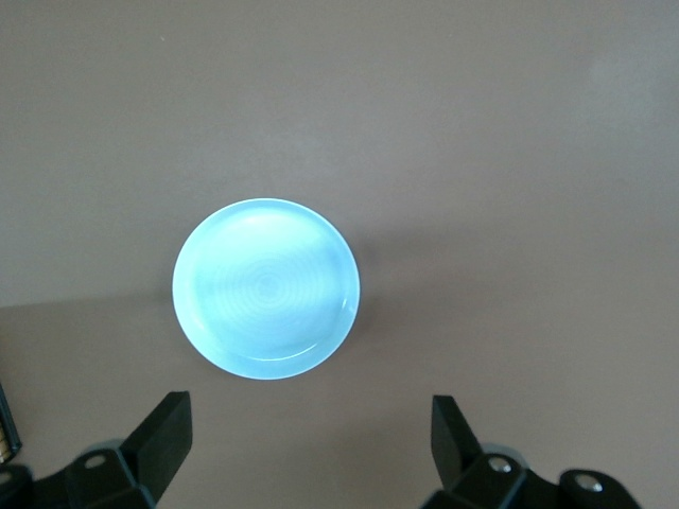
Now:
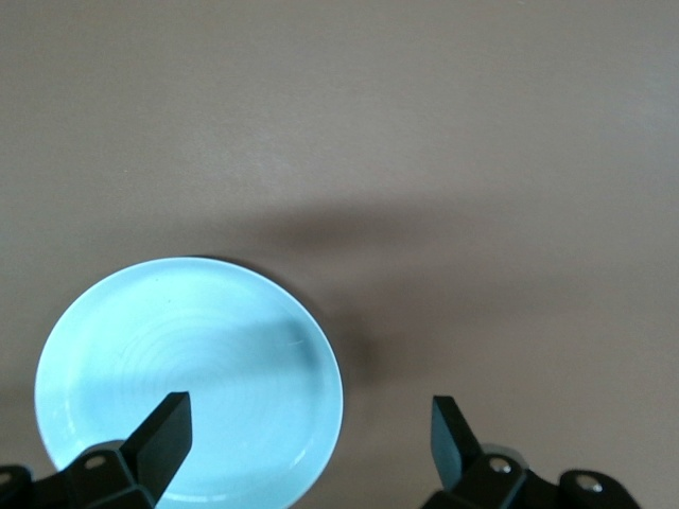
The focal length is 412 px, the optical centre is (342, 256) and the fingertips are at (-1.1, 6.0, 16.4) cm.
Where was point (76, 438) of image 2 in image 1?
[193, 318]
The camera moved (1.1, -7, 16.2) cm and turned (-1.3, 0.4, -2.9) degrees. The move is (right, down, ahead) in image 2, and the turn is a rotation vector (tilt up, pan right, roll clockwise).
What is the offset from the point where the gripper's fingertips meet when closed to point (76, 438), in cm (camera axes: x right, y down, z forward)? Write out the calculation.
Same point in image 1: (193, 318)
Lens distortion: small
Without the rotation = (193, 318) rotated by (1.3, -0.4, 2.9) degrees = (187, 301)
Shift in y = 301 − 438 = -137 px
Pixels from centre = 301 − 256 = 45 px
Depth = (focal length × move down − pixels from centre × move ahead) ÷ shift = (412 × (-7) − 45 × 16.2) ÷ (-137) = (-2884 − 729) ÷ (-137) = -3613 ÷ (-137) = 26.4 cm
Right of the camera ≈ -17.2 cm
Down from the camera ≈ 11.9 cm
From the fingertips = (right, down, depth) − fingertips = (-17.2, 11.9, 26.4) − (-1.1, 6.0, 16.4) = (-16.1, 5.9, 10.0) cm
Between the fingers? no
